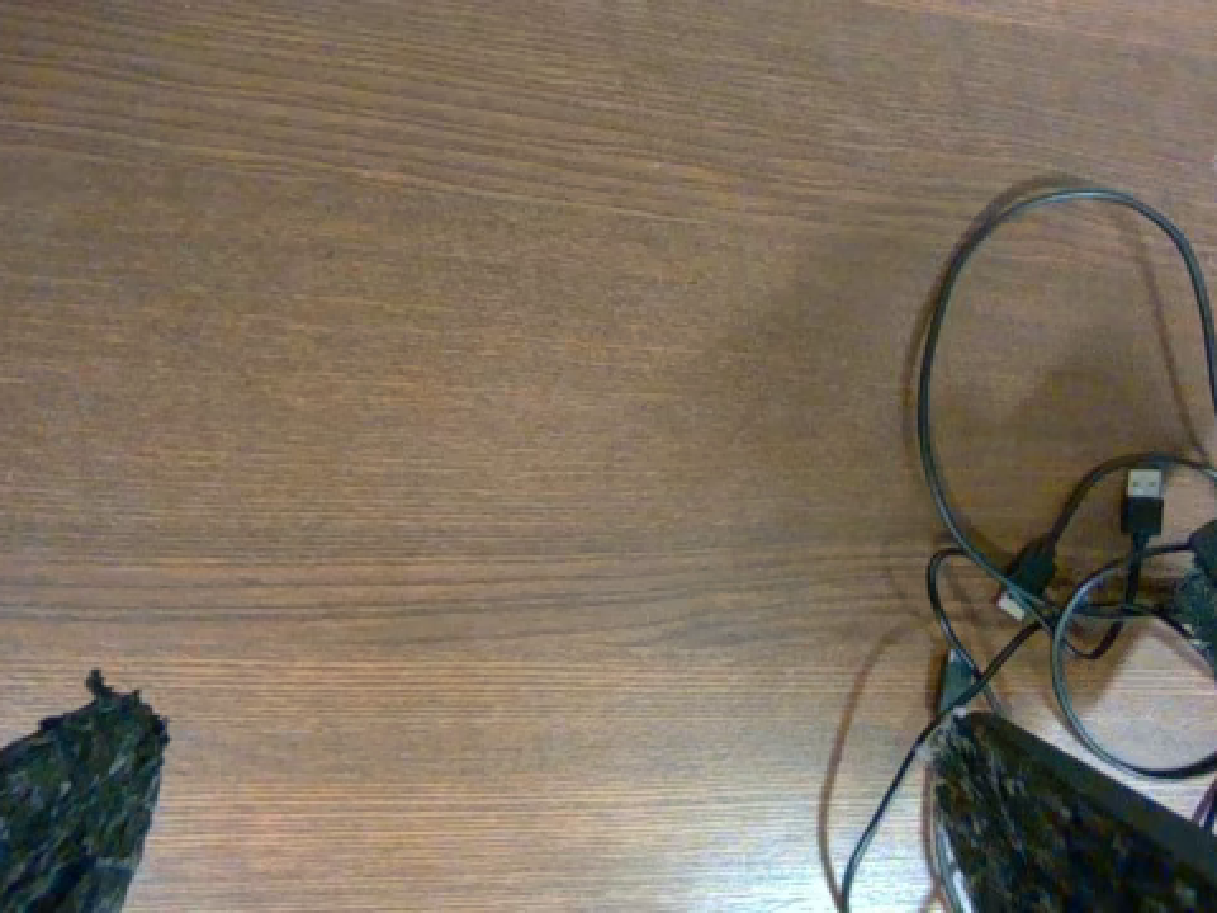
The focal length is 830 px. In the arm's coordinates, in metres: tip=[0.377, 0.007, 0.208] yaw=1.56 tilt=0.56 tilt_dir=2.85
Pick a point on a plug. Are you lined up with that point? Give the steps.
Plug: at (1030, 571)
Spot straight below the gripper: (461, 593)
Gap right in the image ≈ 0.242 m
Gap up in the image ≈ 0.008 m
Image right, in the arm's axes = (cos(yaw), sin(yaw)) = (cos(1.56), sin(1.56)) = (0.011, 1.000)
Image up, in the arm's axes = (-sin(yaw), cos(yaw)) = (-1.000, 0.011)
Move = gap right × image right + gap up × image up = 0.242 × (0.011, 1.000) + 0.008 × (-1.000, 0.011) = (-0.005, 0.242) m
Goal = tip + move = (0.377, 0.007) + (-0.005, 0.242) = (0.372, 0.249) m
Distance to move = √((-0.005)² + 0.242²) = 0.242 m
Lined up (within 0.02 m)? 0.242 ≥ 0.02, so no
